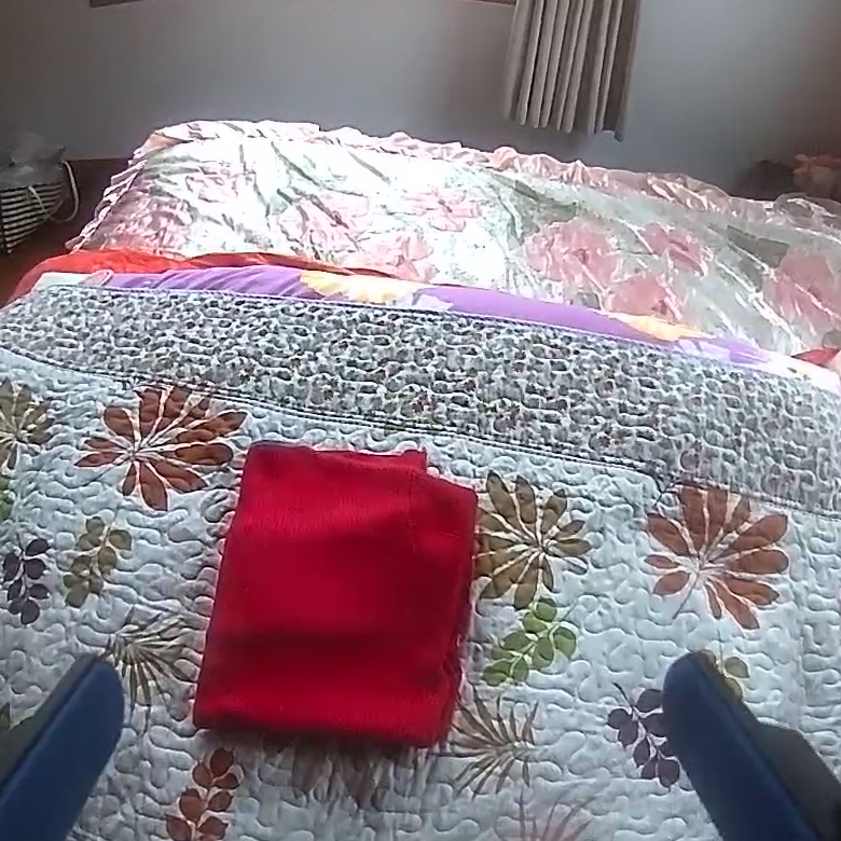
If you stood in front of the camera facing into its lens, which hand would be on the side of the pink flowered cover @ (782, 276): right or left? left
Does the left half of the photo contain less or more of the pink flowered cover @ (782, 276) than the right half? less
